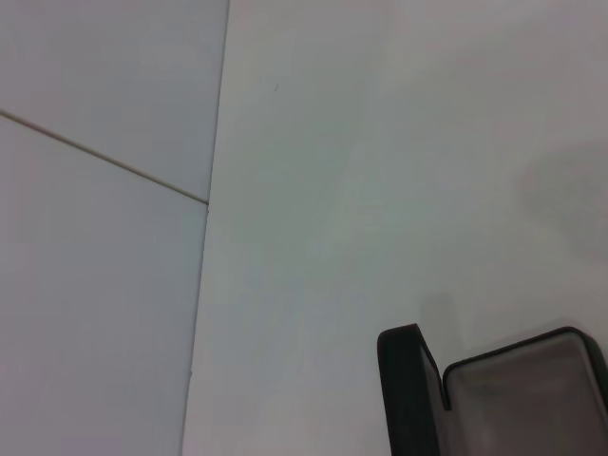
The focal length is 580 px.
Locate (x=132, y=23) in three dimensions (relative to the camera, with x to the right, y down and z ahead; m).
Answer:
(-0.124, -0.156, 0.440)

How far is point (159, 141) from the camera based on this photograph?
42.6cm

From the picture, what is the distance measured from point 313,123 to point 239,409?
0.188m

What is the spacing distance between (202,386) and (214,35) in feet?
0.972

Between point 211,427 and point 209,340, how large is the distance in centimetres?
5.7

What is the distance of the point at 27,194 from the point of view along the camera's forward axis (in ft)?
1.132

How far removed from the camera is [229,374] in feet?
1.200

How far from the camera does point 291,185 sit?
1.253 ft

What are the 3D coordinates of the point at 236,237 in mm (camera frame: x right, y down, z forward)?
(-43, 5, 408)

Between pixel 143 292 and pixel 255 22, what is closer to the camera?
pixel 143 292

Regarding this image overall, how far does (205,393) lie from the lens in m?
0.375

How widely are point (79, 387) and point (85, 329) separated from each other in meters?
0.033

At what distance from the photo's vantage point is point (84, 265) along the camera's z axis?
0.358m

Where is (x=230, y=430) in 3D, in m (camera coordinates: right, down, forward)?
(-0.040, 0.120, 0.349)

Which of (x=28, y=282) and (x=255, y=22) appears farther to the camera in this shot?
(x=255, y=22)

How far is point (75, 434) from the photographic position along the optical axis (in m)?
0.326

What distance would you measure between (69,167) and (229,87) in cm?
16.4

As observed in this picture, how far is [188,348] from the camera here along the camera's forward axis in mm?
396

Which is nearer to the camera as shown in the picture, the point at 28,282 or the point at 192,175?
the point at 28,282

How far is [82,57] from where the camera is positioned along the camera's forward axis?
1.312 ft

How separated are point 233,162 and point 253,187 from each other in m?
0.039
